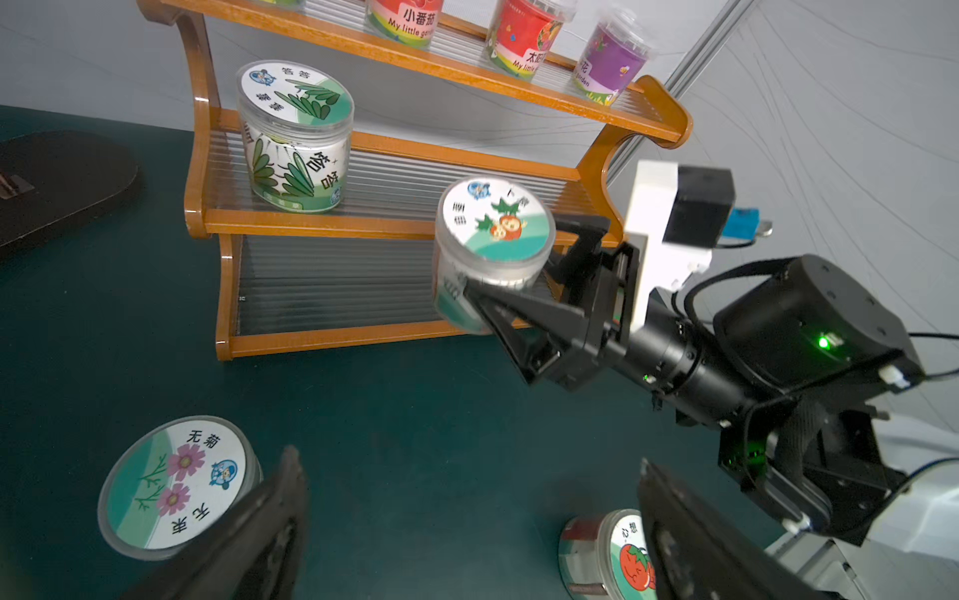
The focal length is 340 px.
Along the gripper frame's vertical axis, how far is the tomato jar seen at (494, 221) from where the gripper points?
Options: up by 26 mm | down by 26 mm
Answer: up by 26 mm
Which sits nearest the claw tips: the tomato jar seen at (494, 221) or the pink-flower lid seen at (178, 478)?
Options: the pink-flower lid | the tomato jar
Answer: the tomato jar
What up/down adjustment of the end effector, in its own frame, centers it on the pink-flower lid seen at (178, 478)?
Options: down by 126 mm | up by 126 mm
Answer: down by 126 mm
